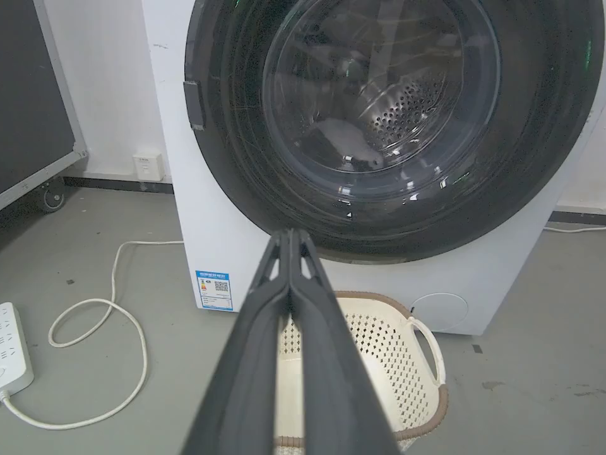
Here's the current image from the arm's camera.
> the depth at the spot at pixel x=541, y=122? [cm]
38.5
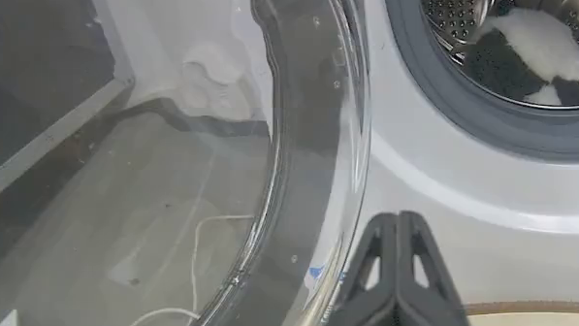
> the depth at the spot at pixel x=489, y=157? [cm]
46.6
